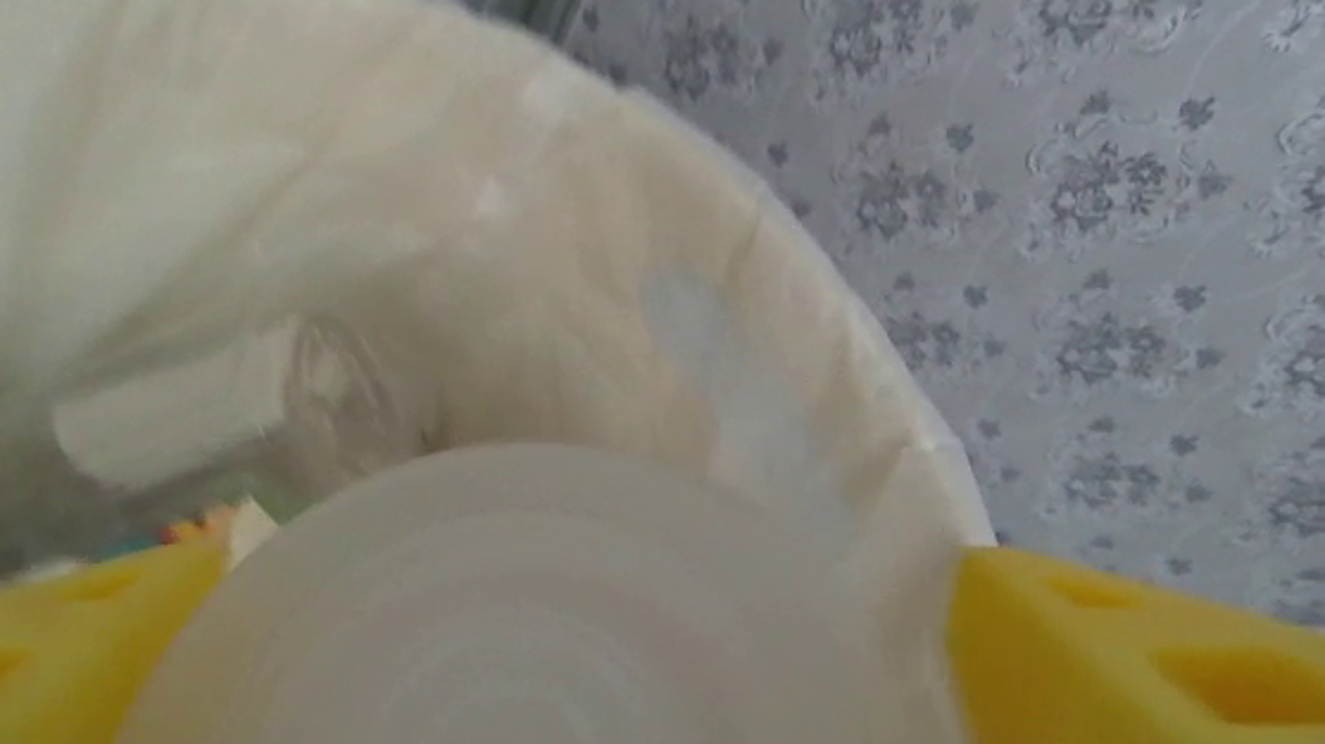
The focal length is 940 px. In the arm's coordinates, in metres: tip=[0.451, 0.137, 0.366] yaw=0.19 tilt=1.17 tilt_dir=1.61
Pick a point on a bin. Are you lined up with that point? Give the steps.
Bin: at (812, 298)
Where the gripper would land, going straight down: (588, 599)
Error right in the image: about 0.065 m
Error up in the image: about 0.086 m
Image right, in the arm's axes = (cos(yaw), sin(yaw)) = (cos(0.19), sin(0.19)) = (0.982, 0.189)
Image up, in the arm's axes = (-sin(yaw), cos(yaw)) = (-0.189, 0.982)
Move = error right * image right + error up * image up = 0.065 * (0.982, 0.189) + 0.086 * (-0.189, 0.982) = (0.048, 0.097) m
Target = tip + move = (0.451, 0.137) + (0.048, 0.097) = (0.499, 0.234) m
Length of the move = sqrt(0.048^2 + 0.097^2) = 0.108 m
Lined up (within 0.02 m)? 0.108 >= 0.02, so no
